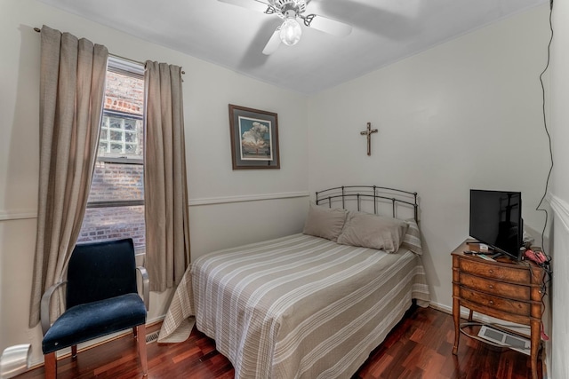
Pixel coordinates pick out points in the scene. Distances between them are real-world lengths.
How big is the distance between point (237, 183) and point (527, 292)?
253cm

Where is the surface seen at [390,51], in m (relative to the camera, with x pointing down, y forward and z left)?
(-1.40, 2.46, -1.08)

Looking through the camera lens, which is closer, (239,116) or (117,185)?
(117,185)

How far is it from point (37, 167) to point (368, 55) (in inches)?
118

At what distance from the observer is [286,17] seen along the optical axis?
5.24 ft

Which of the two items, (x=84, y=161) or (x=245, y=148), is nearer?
(x=84, y=161)

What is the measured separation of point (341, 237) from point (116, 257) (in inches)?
81.8

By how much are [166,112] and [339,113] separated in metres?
2.08

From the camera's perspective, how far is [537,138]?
6.13ft

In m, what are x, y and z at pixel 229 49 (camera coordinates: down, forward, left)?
(-1.37, 2.37, 0.53)

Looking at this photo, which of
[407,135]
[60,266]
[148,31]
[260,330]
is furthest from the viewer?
[407,135]

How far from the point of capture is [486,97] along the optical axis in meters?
2.09

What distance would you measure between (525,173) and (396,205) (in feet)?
3.56

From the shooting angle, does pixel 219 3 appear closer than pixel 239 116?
Yes

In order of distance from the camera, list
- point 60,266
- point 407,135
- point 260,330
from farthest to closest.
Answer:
point 407,135 > point 60,266 > point 260,330

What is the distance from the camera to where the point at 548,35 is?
1.80m

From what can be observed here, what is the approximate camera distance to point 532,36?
6.13 feet

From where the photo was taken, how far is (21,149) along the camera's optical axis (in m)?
1.67

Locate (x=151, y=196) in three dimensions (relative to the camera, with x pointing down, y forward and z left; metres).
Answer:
(0.06, 2.14, 1.17)

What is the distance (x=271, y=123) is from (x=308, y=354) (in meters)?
2.53

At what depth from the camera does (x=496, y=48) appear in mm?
2029

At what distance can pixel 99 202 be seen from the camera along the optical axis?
6.64 feet

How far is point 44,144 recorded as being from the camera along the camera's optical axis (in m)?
1.66
